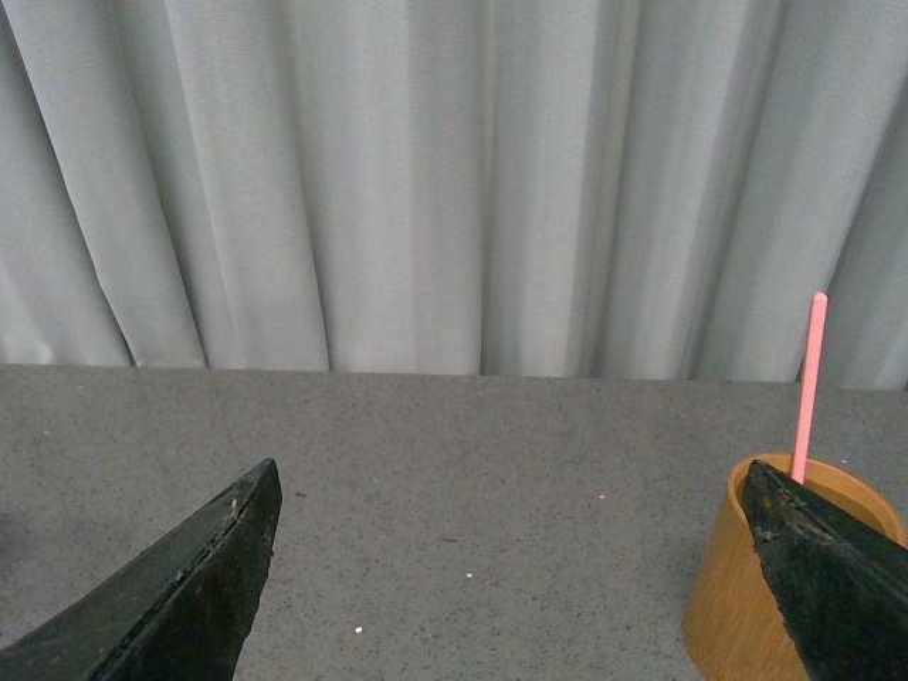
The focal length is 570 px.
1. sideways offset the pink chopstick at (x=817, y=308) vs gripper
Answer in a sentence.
To be in line with the pink chopstick at (x=817, y=308), the fingertips should slide 19.7 centimeters right.
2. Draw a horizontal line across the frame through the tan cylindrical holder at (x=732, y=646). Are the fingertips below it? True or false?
False.
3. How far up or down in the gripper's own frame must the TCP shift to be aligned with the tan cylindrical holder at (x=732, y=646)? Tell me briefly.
You'd move 23.7 centimeters down.
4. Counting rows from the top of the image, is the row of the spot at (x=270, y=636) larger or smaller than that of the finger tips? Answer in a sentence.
The row number is larger for the spot at (x=270, y=636).
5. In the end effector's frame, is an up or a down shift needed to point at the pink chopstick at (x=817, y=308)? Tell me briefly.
You'd move down.
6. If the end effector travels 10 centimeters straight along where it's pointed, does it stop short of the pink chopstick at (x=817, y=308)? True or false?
true
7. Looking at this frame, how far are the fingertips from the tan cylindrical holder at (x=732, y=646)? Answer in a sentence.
The Euclidean distance from the gripper fingertips to the tan cylindrical holder at (x=732, y=646) is 30.3 centimeters.
